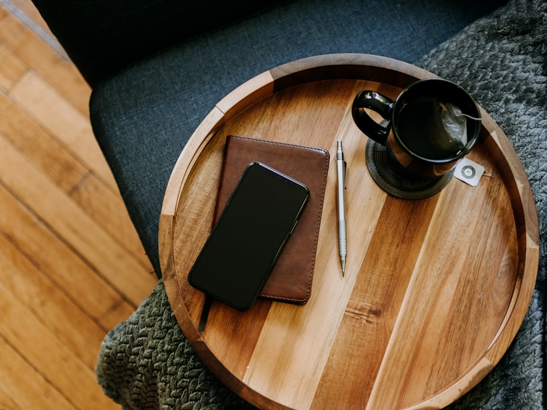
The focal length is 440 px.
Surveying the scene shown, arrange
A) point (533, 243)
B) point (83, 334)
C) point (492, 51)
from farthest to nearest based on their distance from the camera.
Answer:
1. point (83, 334)
2. point (492, 51)
3. point (533, 243)

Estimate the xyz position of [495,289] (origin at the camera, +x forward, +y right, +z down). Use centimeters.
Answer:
(67, 34, 13)

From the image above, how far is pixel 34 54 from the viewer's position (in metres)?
1.34

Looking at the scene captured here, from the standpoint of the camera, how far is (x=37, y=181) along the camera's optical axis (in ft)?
4.14

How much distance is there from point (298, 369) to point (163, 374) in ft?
0.86

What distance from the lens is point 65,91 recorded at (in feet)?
4.32

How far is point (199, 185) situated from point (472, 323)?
0.47 meters

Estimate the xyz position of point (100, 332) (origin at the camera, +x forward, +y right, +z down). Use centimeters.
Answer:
(118, -46, 34)

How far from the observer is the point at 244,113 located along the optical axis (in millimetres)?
735

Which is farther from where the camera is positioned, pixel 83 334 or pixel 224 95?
pixel 83 334

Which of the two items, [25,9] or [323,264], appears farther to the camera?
[25,9]

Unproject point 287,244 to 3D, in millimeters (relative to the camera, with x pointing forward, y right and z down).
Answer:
(654, 20, 59)

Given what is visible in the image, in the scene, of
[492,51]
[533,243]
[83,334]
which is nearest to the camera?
[533,243]

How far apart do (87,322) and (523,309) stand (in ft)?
3.40

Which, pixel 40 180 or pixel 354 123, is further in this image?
pixel 40 180

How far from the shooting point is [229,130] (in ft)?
2.38

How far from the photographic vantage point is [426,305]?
2.18 ft

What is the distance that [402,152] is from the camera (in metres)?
0.59

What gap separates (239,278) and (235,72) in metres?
0.49

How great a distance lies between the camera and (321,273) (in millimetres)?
670

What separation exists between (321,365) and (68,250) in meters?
0.86

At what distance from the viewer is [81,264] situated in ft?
3.98

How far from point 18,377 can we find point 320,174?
101cm
